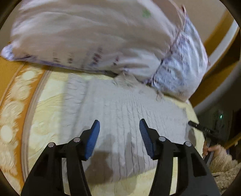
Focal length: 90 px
**Question:** does the camera sit more than 200 mm from the yellow patterned bedspread at x=49, y=105
True or false?
**Answer:** false

**Question:** how far is the point at x=160, y=47 from the yellow patterned bedspread at x=49, y=105 in real life
I need it in mm. Leave out the unit.
**Answer:** 335

**Question:** Which lies at the greater depth: the point at x=125, y=106 or the point at x=85, y=119?
**Answer:** point at x=125, y=106

**Question:** In this picture, how far from the camera is the point at x=114, y=34 in mm? Leave out the unit.
**Answer:** 163

**Question:** Which is at a greater distance from the camera, the point at x=160, y=47 or the point at x=136, y=136?
**Answer:** point at x=160, y=47

**Question:** i need the depth for the point at x=161, y=134
I need it in mm. Leave out the unit.
**Answer:** 234

**Question:** What distance separates the point at x=198, y=90 from the camera in mm? Leave out the unit.
**Answer:** 1318

